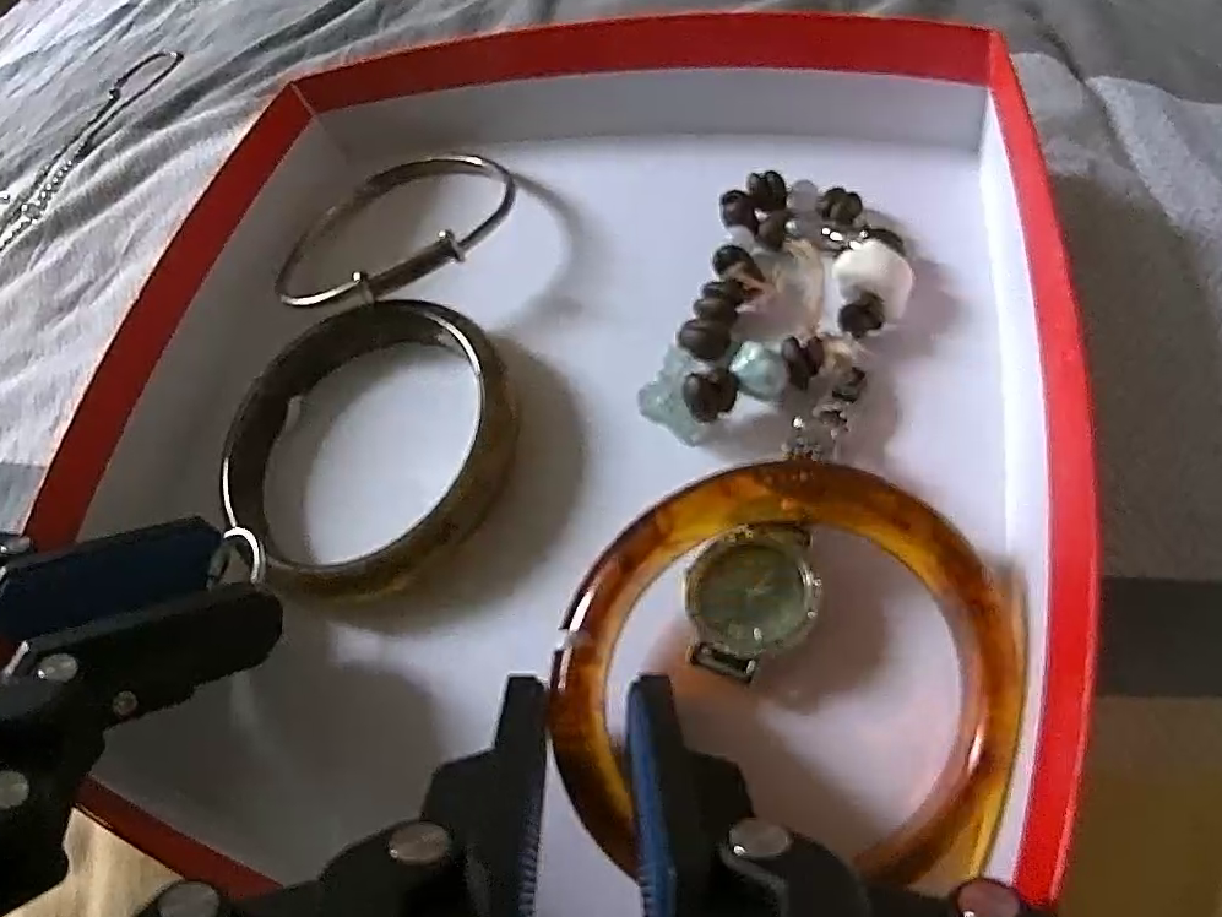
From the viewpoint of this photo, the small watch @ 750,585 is 12.5 centimetres away.
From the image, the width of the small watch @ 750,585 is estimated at 2.3 centimetres.
